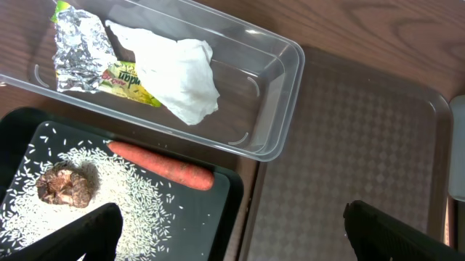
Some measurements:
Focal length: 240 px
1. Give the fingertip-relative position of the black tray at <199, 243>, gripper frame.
left 4.4 cm, down 19.1 cm, forward 13.7 cm
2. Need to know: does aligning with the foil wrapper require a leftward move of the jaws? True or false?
true
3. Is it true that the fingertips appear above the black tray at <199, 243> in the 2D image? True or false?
true
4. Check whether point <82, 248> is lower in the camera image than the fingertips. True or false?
true
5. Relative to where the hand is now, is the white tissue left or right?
left
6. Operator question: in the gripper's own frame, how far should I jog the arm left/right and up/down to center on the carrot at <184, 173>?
left 5.9 cm, down 9.9 cm
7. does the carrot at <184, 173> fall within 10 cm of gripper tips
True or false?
false
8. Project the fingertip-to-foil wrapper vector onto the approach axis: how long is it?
about 22.1 cm
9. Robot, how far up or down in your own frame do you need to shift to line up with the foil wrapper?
up 2.8 cm
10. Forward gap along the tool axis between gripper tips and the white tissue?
about 22.3 cm
